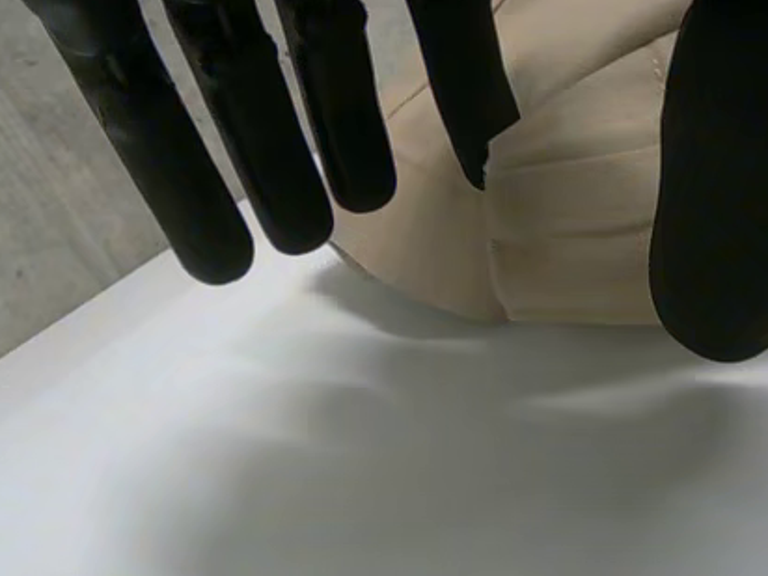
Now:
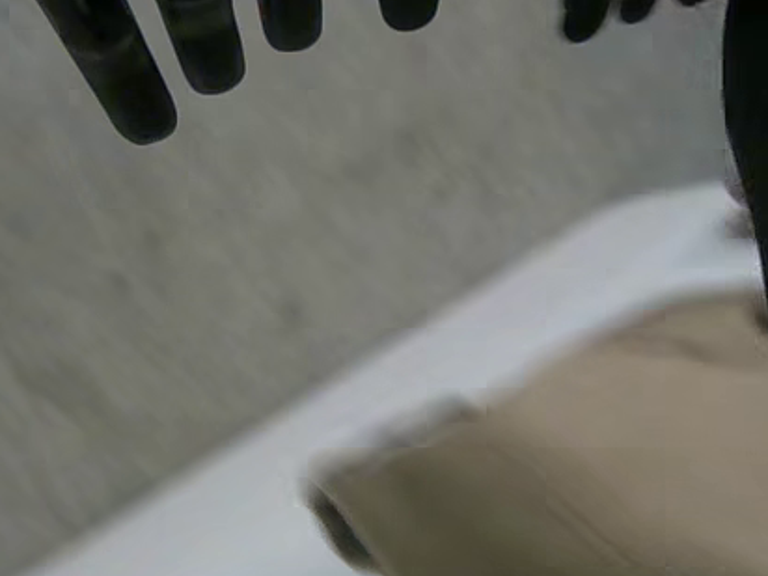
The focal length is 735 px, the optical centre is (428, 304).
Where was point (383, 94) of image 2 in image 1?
out of view
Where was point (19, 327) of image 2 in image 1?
[14, 59]
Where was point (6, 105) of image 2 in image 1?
out of view
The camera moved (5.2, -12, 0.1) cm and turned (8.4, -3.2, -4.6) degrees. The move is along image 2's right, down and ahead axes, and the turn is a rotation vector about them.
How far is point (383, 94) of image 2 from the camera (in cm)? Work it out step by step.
Same point in image 1: out of view, so can't triangulate
Estimated depth ≈ 68.5 cm
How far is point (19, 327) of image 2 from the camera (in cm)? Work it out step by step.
Same point in image 1: (14, 59)
Lens distortion: small
Corrected for the turn = (14, 59) rotated by (-8.4, 3.2, 4.6) degrees = (96, 151)
Disparity in y = 151 − 327 = -176 px
Pixels from centre = 151 − 304 = -153 px
Depth = (focal length × move down − pixels from centre × move ahead) ÷ disparity = (735 × (-12) − (-153) × 0.1) ÷ (-176) = (-8820 − (-15.3)) ÷ (-176) = -8804.7 ÷ (-176) = 50.0 cm
